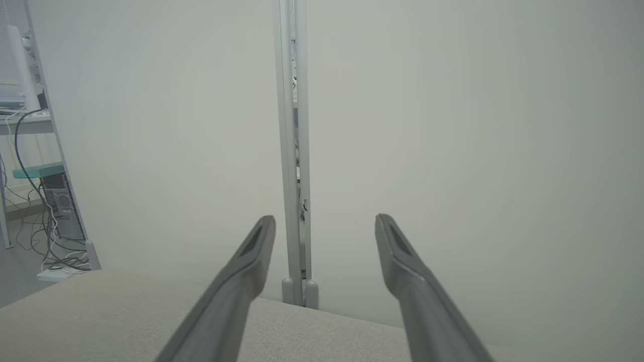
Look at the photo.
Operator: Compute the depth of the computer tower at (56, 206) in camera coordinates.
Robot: 1179 mm
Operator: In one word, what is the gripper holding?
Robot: Nothing
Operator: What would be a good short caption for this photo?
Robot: An open gripper faces a pair of blank off-white panels.
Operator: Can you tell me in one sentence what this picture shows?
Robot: Two grey gripper fingers reach over a pale speckled surface toward plain off-white panels with metal edges and a narrow gap between them, while a cluttered area with cables and a computer tower is visible at the left.
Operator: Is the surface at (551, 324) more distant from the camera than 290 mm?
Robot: yep
